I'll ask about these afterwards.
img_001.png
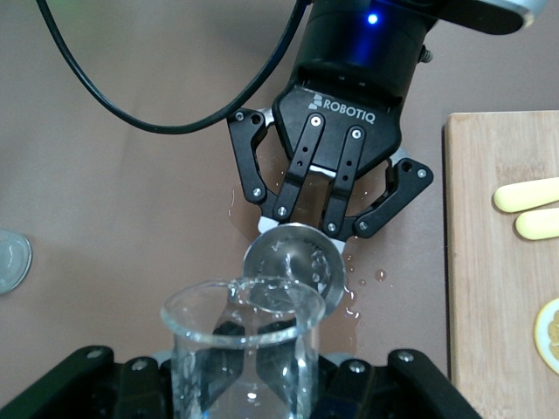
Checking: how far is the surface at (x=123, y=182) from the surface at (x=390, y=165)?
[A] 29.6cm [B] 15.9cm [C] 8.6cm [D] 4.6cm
[A] 29.6cm
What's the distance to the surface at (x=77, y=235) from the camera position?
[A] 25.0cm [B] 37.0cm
[B] 37.0cm
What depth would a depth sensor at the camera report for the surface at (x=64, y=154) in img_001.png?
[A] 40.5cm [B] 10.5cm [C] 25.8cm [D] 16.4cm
[A] 40.5cm
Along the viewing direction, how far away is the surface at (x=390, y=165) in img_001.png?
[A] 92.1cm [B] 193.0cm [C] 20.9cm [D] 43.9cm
[C] 20.9cm
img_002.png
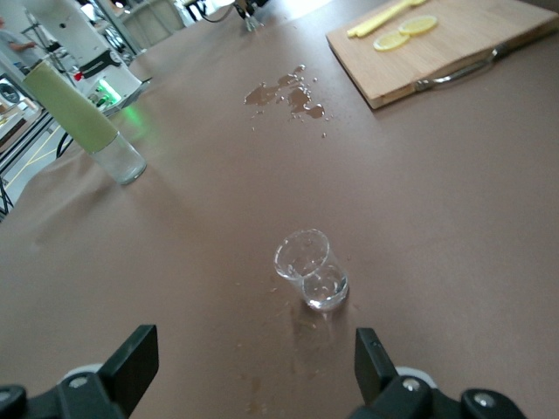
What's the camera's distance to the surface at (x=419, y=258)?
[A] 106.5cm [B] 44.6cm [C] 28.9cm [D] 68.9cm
[C] 28.9cm
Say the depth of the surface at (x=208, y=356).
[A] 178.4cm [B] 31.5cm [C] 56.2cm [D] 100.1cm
[B] 31.5cm
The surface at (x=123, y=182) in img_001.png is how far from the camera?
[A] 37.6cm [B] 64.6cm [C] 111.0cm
[A] 37.6cm
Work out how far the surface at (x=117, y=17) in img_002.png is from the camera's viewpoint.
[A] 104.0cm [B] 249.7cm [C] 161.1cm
[C] 161.1cm
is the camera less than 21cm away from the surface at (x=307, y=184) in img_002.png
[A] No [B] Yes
[A] No
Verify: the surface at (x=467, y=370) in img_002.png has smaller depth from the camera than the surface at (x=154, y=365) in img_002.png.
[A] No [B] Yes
[A] No
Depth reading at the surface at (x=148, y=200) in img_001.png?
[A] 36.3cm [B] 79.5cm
[A] 36.3cm
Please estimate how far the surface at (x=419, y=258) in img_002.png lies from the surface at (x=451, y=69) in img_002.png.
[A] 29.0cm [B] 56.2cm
[A] 29.0cm
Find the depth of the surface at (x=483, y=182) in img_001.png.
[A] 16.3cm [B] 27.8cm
[B] 27.8cm
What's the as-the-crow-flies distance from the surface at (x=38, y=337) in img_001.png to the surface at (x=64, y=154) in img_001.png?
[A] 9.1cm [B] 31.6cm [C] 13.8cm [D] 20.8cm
[D] 20.8cm
